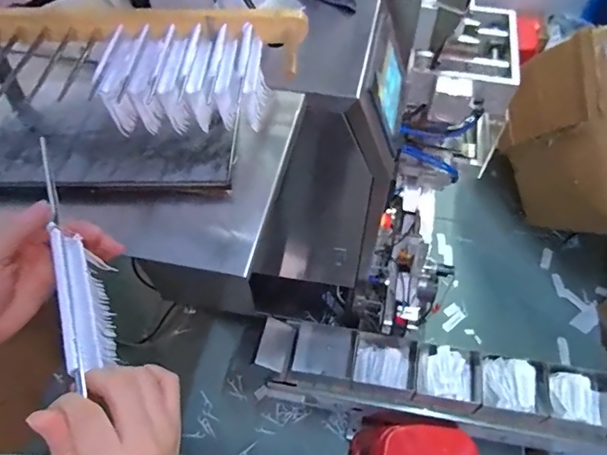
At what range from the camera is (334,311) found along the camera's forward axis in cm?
129.4

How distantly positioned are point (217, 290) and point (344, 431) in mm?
590

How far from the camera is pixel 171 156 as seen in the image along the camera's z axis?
53.9 cm

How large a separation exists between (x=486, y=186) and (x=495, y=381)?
917 mm

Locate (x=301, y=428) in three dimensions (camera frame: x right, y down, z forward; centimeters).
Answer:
(-0.4, 59.1, 124.8)

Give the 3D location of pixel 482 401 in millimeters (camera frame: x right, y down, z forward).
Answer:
(421, 410, 995)

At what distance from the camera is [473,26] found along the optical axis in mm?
991

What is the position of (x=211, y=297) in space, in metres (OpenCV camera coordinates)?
(-0.300, 0.232, 1.435)

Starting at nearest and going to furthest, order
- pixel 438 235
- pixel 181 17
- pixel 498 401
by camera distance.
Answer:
1. pixel 181 17
2. pixel 498 401
3. pixel 438 235

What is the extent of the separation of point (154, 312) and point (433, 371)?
0.900 m

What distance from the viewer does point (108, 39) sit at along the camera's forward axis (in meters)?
0.494

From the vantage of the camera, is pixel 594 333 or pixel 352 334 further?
pixel 594 333

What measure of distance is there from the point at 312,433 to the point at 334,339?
0.310m

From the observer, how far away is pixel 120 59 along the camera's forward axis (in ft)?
1.550

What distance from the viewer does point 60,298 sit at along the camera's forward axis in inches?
12.70

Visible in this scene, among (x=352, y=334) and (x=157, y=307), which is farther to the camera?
(x=157, y=307)

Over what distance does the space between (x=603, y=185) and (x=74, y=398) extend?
1.310 metres

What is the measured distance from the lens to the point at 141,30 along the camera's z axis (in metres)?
0.493

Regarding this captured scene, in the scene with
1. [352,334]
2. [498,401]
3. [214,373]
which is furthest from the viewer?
[214,373]

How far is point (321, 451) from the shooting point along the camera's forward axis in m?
1.203

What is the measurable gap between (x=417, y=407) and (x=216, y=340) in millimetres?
651

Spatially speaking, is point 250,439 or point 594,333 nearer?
point 250,439

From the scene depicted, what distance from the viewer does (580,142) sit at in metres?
1.210
